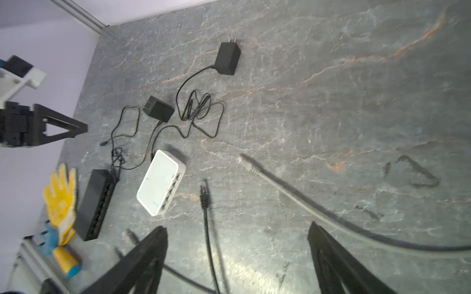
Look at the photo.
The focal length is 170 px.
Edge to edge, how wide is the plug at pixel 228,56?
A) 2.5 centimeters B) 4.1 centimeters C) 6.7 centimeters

B

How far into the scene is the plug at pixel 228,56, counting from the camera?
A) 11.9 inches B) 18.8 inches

A

